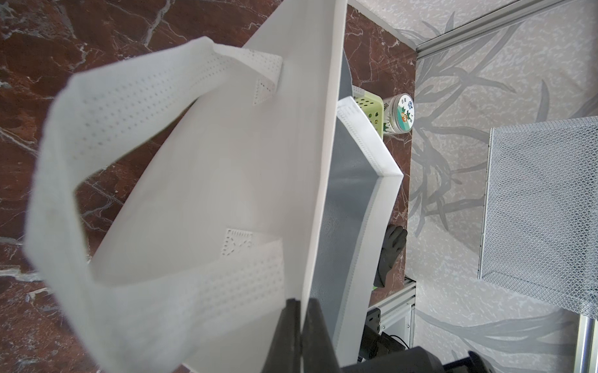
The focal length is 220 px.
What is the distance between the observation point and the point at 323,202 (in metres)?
0.085

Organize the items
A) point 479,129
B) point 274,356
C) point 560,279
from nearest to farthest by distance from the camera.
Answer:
point 274,356 < point 560,279 < point 479,129

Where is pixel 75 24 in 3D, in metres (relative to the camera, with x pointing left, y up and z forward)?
(0.255, 0.173, 0.252)

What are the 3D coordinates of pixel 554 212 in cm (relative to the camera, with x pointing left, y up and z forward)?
(-57.6, -5.4, 48.1)

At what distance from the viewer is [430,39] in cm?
67.5

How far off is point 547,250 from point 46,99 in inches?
35.70

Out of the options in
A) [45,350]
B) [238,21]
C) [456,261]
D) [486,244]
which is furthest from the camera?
[456,261]

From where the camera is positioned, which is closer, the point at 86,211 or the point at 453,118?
the point at 86,211

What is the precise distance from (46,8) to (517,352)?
3.465 ft

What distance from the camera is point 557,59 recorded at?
0.491 metres

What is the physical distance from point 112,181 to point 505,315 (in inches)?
35.03

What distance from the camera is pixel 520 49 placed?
1.766 ft

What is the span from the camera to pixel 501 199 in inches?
21.86

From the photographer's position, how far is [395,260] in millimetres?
677

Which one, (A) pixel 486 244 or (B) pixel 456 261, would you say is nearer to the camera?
(A) pixel 486 244

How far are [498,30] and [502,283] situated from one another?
24.46 inches

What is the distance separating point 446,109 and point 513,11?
0.241 meters

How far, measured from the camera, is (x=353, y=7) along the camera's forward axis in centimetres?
50.7

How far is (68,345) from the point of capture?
0.264 m

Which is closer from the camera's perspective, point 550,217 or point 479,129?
point 550,217

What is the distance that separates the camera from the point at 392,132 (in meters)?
0.527

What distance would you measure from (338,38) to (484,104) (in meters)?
0.740

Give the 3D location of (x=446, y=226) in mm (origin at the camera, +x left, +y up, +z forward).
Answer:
(-464, -117, 678)
